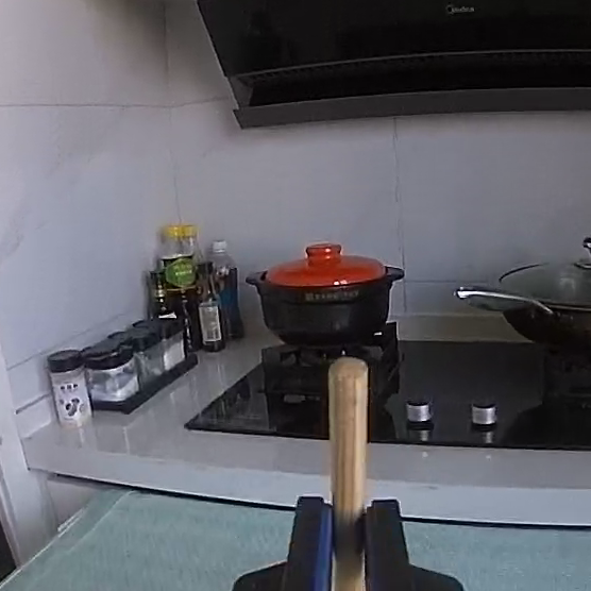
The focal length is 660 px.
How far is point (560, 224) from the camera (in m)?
1.15
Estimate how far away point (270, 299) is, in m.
1.00
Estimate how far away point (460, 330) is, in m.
1.24
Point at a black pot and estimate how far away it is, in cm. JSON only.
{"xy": [344, 314], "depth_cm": 97.5}
